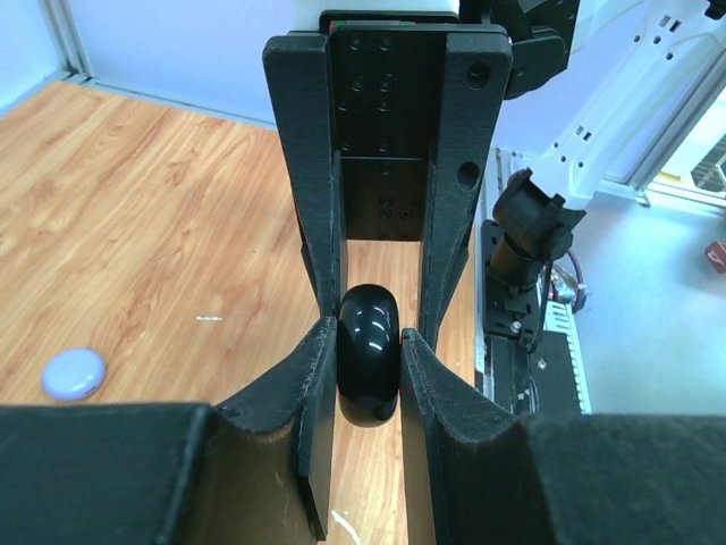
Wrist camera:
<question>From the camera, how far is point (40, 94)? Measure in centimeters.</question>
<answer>Close to 68.7 cm.</answer>
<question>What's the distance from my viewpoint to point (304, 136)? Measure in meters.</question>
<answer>Point (304, 136) sits about 0.155 m away.</answer>
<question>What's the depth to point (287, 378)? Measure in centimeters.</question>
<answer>Looks like 9.2 cm.</answer>
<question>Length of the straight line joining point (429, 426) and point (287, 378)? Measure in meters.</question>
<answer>Just about 0.035 m.</answer>
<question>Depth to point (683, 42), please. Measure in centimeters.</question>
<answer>Roughly 36.1 cm from the viewpoint.</answer>
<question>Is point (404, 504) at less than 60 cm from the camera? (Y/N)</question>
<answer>Y.</answer>
